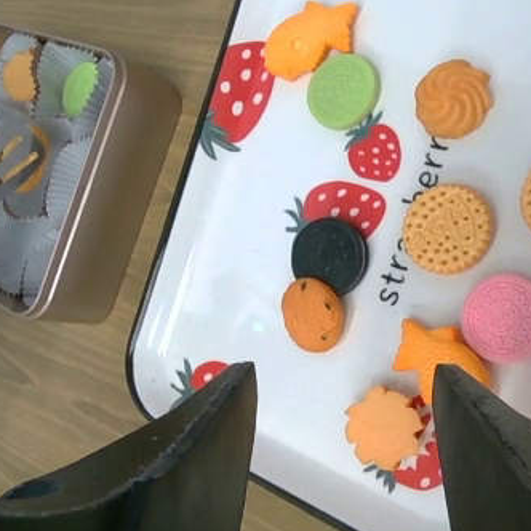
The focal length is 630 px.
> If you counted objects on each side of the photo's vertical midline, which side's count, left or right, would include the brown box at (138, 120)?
left
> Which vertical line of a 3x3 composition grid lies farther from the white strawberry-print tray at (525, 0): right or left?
left
